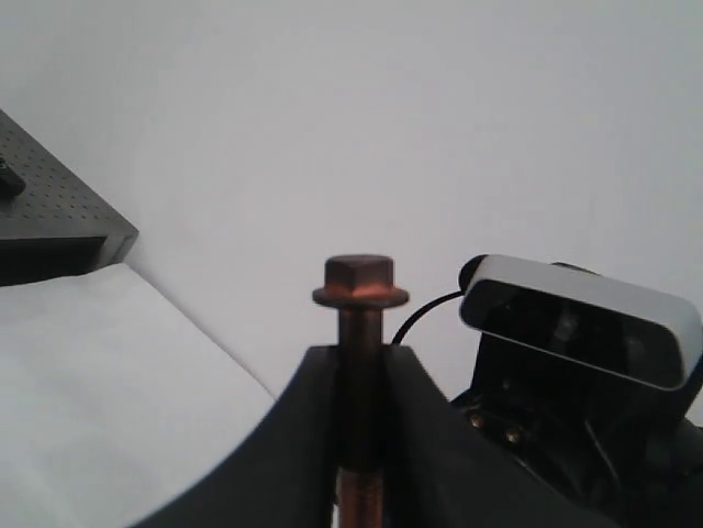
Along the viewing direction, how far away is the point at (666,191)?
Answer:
59.2cm
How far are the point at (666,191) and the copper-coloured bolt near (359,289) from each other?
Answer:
59.4cm
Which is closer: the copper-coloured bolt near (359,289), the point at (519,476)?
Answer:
the point at (519,476)
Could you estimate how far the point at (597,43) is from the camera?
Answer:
59.6cm
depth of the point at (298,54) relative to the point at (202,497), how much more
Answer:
63.5cm
